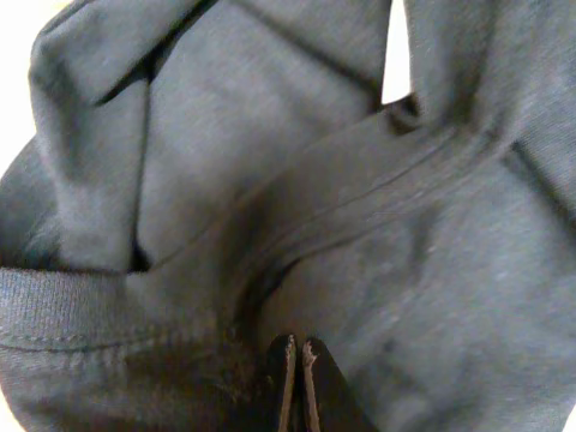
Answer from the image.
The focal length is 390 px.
Give the depth of the spot at pixel (336,376) relative to the camera. Answer in a sentence. Answer: It's 70 millimeters away.
Give the depth of the spot at pixel (351,413) relative to the camera. Tell me briefly. Answer: About 59 millimeters from the camera.
quick q: the spot at pixel (331,370) under 40 millimeters from the cam? Answer: Nope
Estimate the distance between the camera and the spot at pixel (311,345). Tell me briefly. Answer: 87 millimeters.
Depth to the spot at pixel (244,382), please. Tell me briefly. Answer: About 119 millimeters.
Roughly how far is the spot at pixel (351,413) from the spot at pixel (244,382) in the actual scene? Tell me briefly. Answer: roughly 67 millimeters
